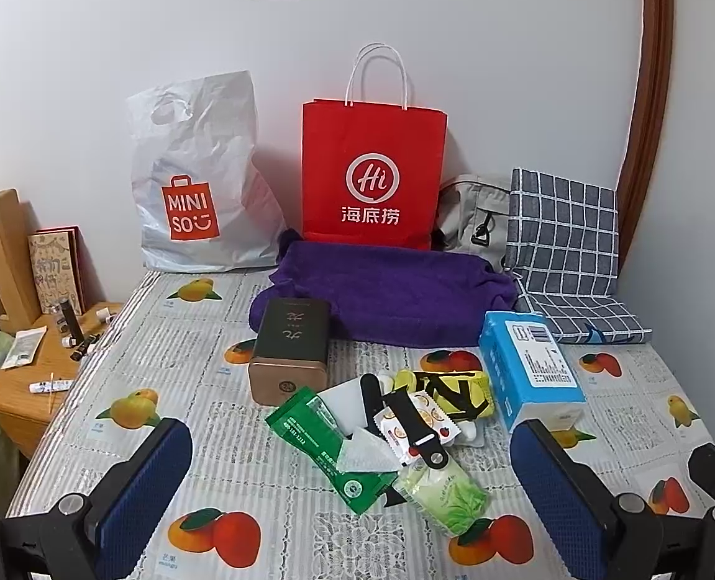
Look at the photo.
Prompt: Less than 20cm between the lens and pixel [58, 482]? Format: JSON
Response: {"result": false}

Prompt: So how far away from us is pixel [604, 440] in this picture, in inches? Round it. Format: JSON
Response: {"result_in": 14}

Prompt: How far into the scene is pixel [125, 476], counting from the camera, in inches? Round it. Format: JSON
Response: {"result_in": 3}

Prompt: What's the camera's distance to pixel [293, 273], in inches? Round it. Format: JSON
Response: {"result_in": 23}

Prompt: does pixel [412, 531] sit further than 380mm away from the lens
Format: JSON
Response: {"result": false}

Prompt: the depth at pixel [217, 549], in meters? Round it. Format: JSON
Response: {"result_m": 0.25}

